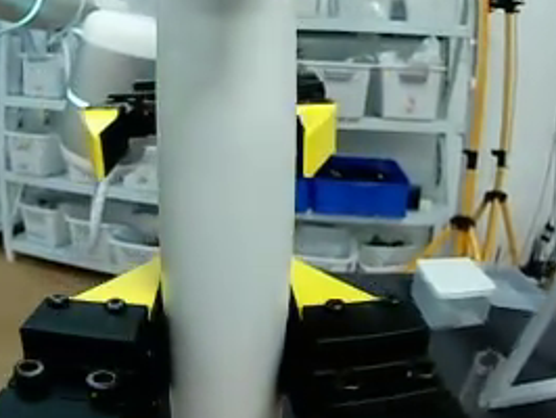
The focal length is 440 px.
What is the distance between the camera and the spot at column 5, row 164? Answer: Seen from the camera, the spot at column 5, row 164 lies at a depth of 210.0 cm.
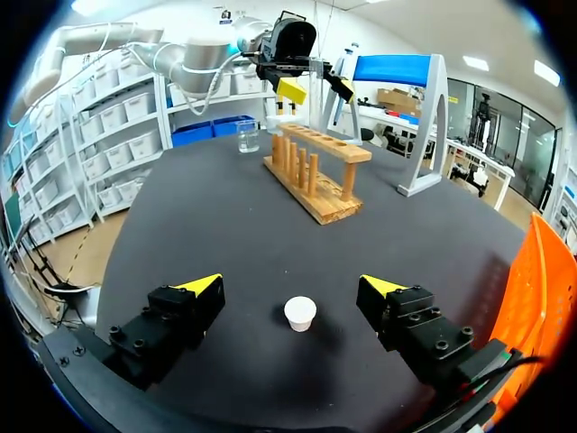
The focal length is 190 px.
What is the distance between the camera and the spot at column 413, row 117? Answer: Seen from the camera, the spot at column 413, row 117 lies at a depth of 167.9 cm.
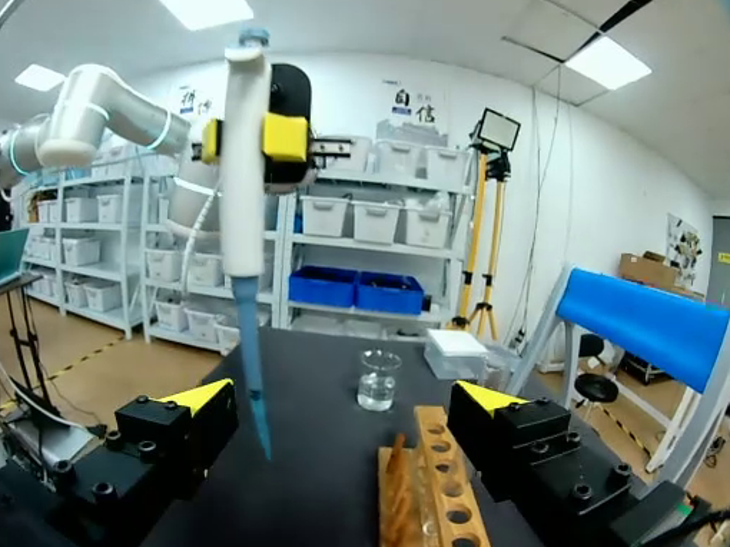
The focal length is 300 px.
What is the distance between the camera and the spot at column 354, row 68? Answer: Seen from the camera, the spot at column 354, row 68 lies at a depth of 217.8 cm.
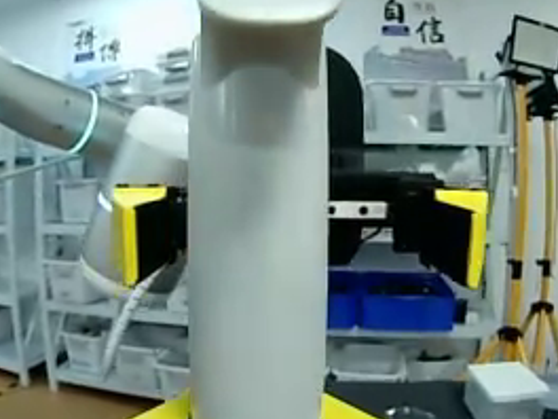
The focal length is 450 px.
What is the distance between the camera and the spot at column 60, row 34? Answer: Seen from the camera, the spot at column 60, row 34 lies at a depth of 272.0 cm.
